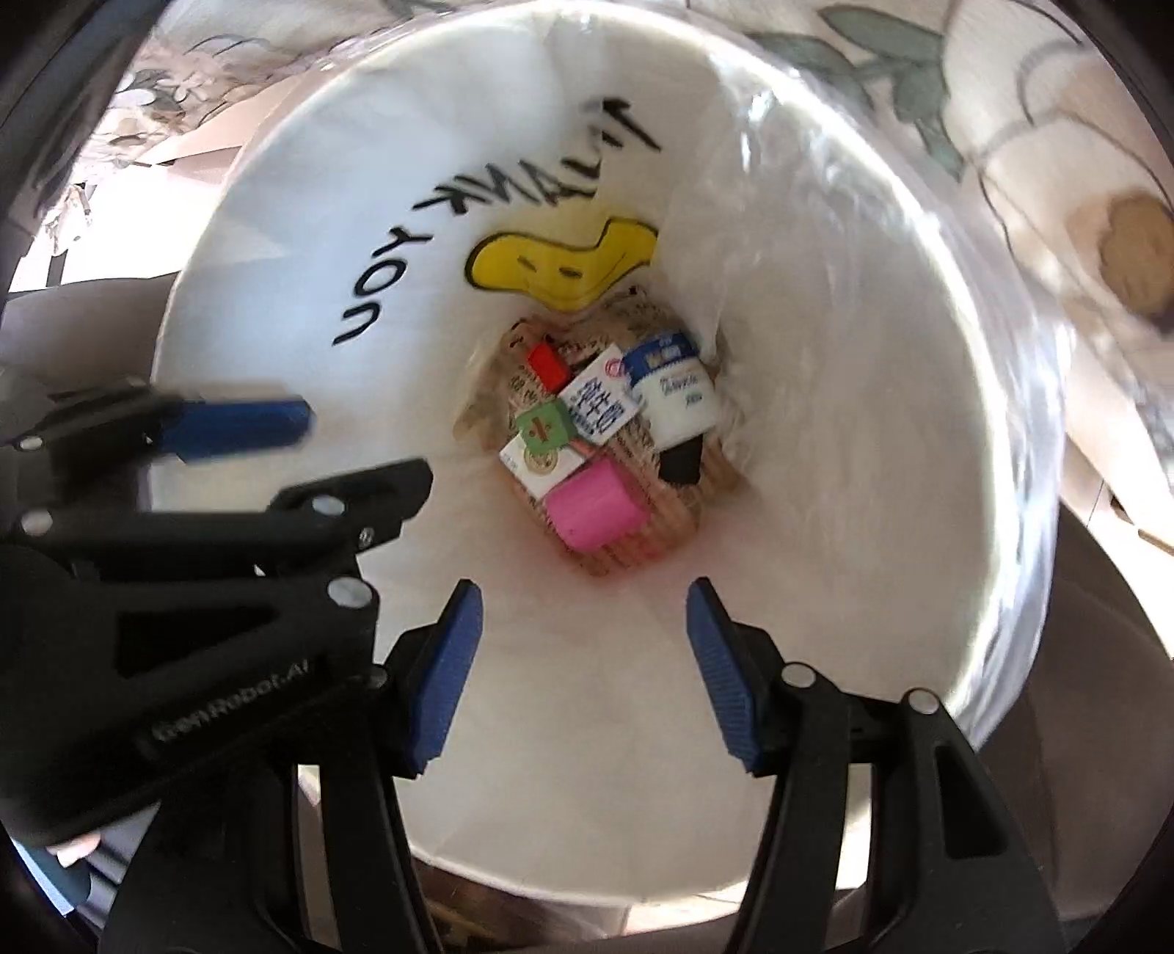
Prompt: Regarding the picture, is the green block seen at (548, 428) down or up from the round cream paper-lined trash bin seen at (585, 776)?
[A] up
[B] down
Response: [A] up

Prompt: Can you confirm whether the green block seen at (548, 428) is wider than 20 mm?
[A] No
[B] Yes
Response: [B] Yes

Prompt: In camera depth, does carrying the green block seen at (548, 428) to the round cream paper-lined trash bin seen at (585, 776) take it farther from the lens or closer to the lens?
[A] closer
[B] farther
Response: [A] closer

